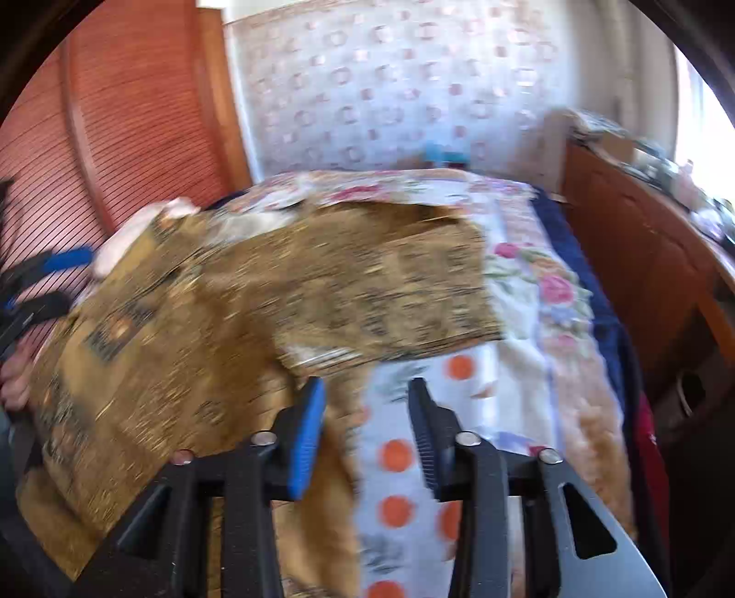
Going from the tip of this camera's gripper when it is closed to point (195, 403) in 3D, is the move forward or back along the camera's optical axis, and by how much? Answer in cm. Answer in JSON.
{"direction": "forward", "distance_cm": 4.6}

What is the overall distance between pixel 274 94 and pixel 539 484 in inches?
94.40

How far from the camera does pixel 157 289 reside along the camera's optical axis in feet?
0.952

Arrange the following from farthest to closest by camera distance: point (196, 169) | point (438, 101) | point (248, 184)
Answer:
point (248, 184)
point (438, 101)
point (196, 169)

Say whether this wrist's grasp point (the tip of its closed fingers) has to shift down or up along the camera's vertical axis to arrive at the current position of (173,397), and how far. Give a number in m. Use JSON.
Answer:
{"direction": "down", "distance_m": 0.028}

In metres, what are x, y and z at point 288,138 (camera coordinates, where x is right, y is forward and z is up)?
(-0.588, 1.841, 1.365)

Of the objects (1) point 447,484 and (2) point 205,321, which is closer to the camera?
(1) point 447,484

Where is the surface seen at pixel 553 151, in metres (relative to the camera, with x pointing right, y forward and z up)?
(1.319, 1.418, 1.145)

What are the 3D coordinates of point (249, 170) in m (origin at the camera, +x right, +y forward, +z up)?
(-0.966, 2.032, 1.209)

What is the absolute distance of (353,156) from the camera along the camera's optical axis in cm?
186.6

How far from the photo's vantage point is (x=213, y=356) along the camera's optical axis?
0.673ft

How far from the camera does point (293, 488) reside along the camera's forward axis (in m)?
0.063

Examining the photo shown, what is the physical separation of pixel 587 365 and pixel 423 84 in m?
1.883

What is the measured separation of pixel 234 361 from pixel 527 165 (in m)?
2.130

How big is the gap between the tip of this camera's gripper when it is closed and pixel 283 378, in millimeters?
73

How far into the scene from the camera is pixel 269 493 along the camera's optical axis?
62 mm

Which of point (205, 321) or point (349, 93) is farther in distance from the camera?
point (349, 93)

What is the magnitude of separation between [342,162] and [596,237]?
1.804m

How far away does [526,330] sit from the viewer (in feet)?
1.713

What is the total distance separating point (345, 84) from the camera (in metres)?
1.485

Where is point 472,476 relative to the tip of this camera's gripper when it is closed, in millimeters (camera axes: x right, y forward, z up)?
(27, -69, -5)

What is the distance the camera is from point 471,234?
272 millimetres

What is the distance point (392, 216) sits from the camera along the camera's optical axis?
1.044 ft

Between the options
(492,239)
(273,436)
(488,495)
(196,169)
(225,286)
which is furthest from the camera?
(196,169)

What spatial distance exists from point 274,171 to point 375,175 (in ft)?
4.100

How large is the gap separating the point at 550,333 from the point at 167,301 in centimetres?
66.2
